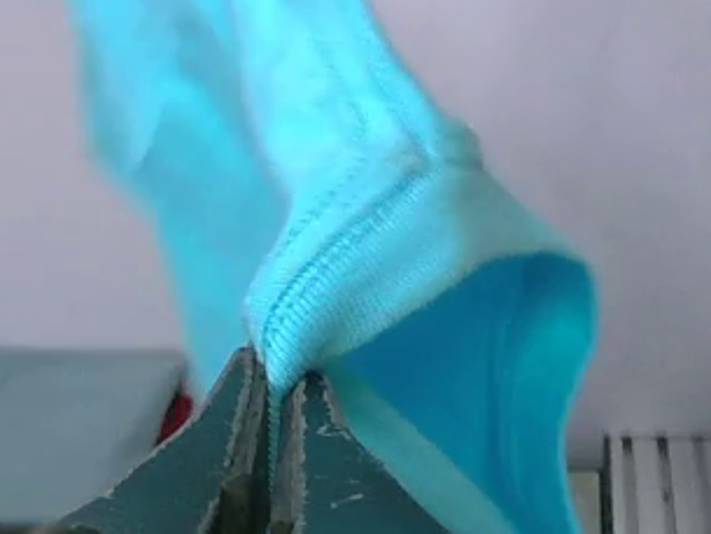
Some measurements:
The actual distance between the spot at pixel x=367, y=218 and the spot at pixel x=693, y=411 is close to 75.1cm.
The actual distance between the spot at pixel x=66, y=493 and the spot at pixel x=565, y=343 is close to 66.4cm.
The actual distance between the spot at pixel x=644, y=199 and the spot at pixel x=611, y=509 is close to 27.0cm.
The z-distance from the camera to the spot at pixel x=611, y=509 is 77.8cm.
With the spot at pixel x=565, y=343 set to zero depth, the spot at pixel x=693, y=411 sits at 63.0cm.
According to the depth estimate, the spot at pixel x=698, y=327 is 75.3cm from the camera.
